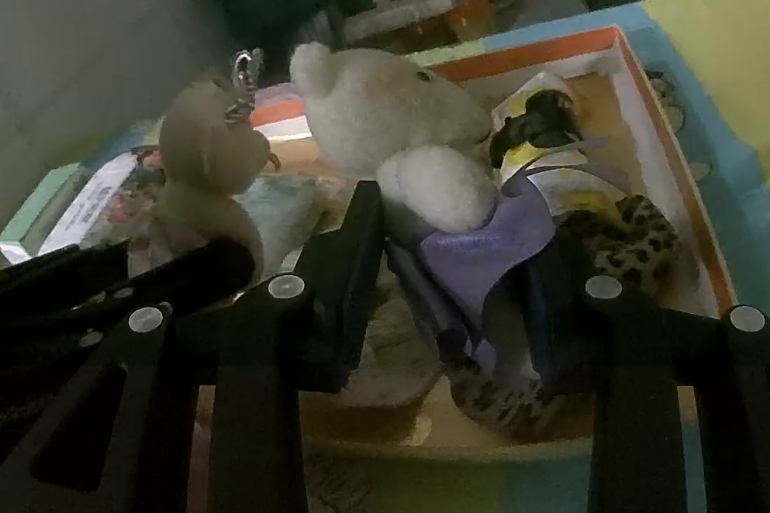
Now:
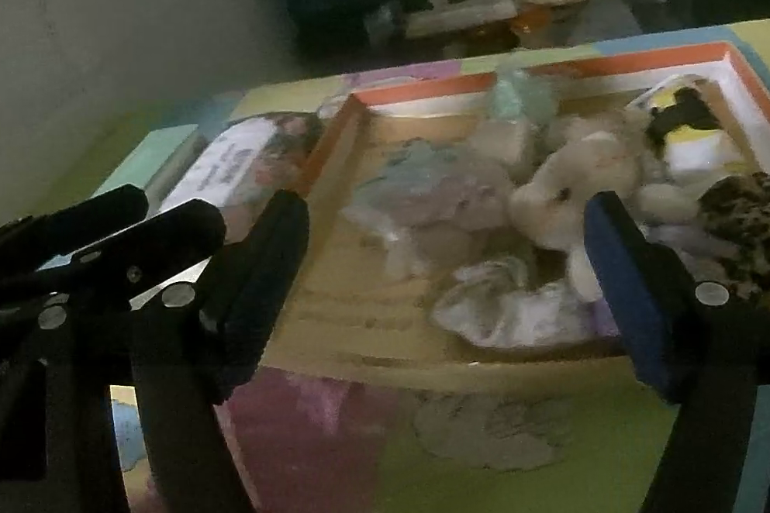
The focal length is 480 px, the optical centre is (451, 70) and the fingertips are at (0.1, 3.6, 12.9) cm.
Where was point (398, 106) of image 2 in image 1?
[265, 128]
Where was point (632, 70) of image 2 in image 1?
[520, 65]
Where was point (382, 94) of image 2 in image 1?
[261, 115]
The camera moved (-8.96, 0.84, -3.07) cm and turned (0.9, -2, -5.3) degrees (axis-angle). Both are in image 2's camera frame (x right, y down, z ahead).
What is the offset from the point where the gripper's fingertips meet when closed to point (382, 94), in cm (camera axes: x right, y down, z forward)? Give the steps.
Match in image 1: (261, 115)
Lens distortion: too large to triangulate
Depth ≈ 37.8 cm
Right of the camera = (x - centre x) × depth / focal length = (382 - 451) × 37.8 / 480 = -5.4 cm
Down from the camera = (y - centre y) × depth / focal length = (94 - 70) × 37.8 / 480 = 1.9 cm
From the fingertips = (right, down, depth) - fingertips = (-5.4, 1.9, 37.8) - (0.1, 3.6, 12.9) = (-5.5, -1.7, 24.9) cm
Is that point where the fingertips would close? no
